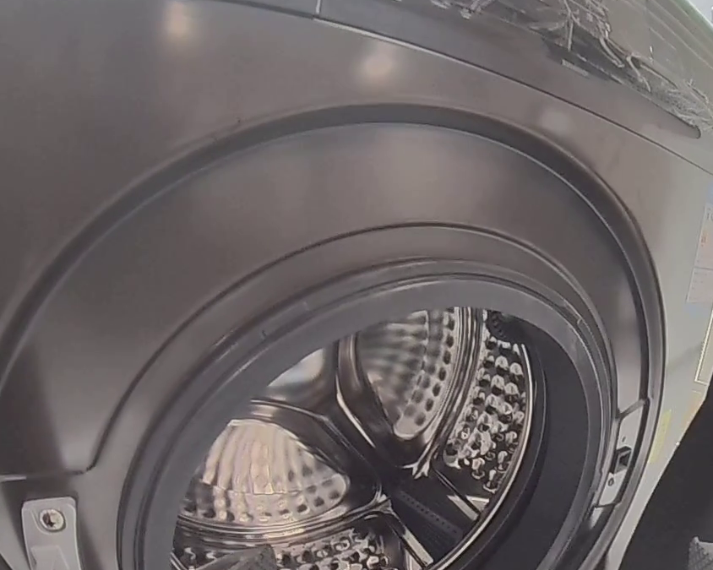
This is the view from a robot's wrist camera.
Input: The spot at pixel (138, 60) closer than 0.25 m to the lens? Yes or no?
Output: yes
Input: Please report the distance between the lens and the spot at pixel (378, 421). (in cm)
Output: 56.6 cm or so.
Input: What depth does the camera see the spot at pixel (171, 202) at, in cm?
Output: Around 15.3 cm.
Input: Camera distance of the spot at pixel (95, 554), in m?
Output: Around 0.164 m.
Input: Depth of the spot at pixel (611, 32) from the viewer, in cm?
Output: It's 19.2 cm away.
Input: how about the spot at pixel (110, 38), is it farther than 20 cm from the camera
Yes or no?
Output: no
